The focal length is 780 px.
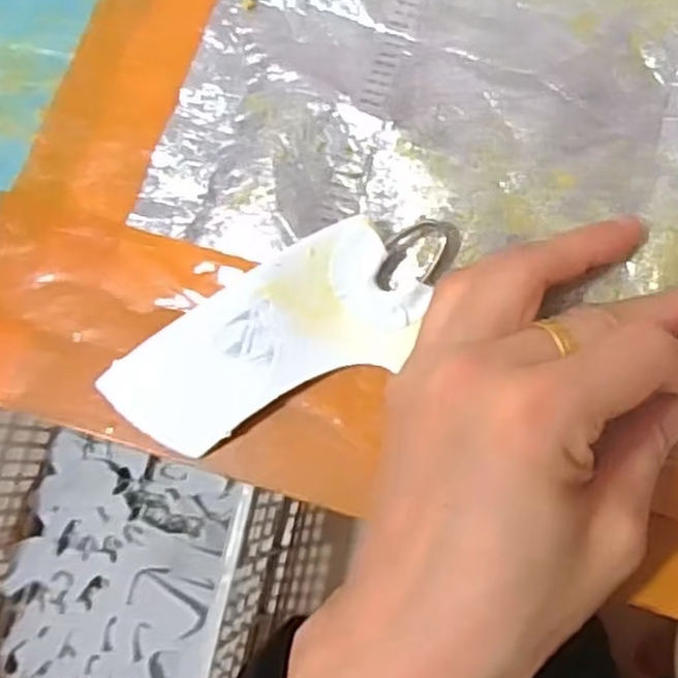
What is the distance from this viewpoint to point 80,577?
3.037ft

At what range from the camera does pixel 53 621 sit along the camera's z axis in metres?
0.947

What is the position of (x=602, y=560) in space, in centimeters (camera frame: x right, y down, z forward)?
(6.9, 5.7, 20.0)

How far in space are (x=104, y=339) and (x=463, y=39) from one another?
0.159 m

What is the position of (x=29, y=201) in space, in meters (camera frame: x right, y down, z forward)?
(-0.098, -0.048, 0.287)

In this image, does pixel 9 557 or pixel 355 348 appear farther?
pixel 9 557

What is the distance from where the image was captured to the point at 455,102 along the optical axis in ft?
0.870

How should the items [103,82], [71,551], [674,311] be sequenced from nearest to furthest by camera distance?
[674,311] → [103,82] → [71,551]

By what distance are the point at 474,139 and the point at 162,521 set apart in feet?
2.318

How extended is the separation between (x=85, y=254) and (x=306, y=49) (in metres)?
0.101

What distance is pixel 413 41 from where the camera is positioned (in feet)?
0.897

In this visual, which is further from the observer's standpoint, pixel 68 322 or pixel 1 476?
pixel 1 476

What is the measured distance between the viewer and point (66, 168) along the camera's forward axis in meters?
0.285

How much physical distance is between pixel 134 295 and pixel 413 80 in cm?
11.8

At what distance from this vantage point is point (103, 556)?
911 mm

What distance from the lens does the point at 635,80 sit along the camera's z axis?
0.254 meters

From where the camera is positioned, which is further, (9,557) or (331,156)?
(9,557)

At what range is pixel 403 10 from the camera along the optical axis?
0.907ft

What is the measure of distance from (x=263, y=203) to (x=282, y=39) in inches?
2.45

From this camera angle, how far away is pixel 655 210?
0.809ft

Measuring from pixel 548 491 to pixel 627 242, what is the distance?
0.096 m

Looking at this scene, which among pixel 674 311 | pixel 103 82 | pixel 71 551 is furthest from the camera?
pixel 71 551

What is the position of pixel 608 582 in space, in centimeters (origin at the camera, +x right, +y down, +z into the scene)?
(7.1, 6.3, 20.2)
